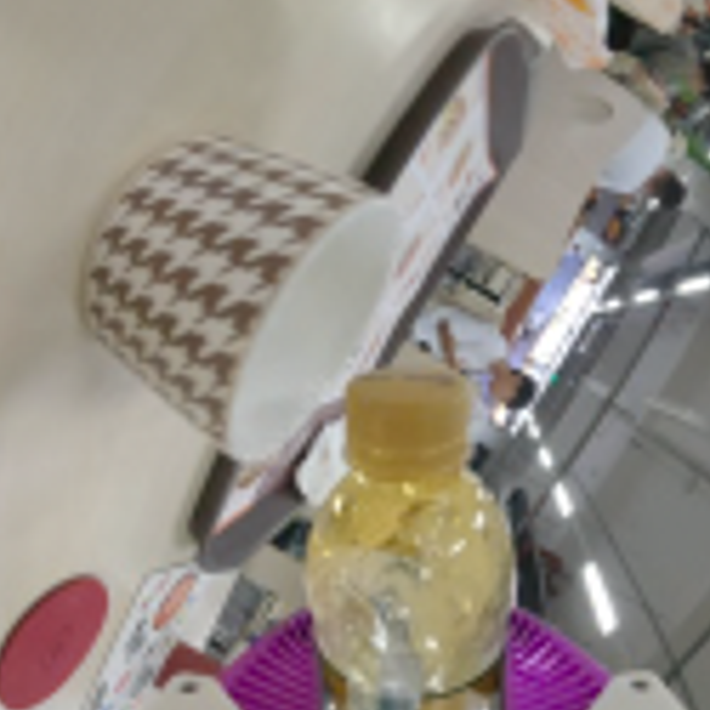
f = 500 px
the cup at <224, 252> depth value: 4 inches
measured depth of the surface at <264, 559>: 71 inches
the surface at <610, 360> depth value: 279 inches
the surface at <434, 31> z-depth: 8 inches
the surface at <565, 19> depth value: 10 inches
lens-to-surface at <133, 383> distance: 6 inches
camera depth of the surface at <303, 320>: 4 inches
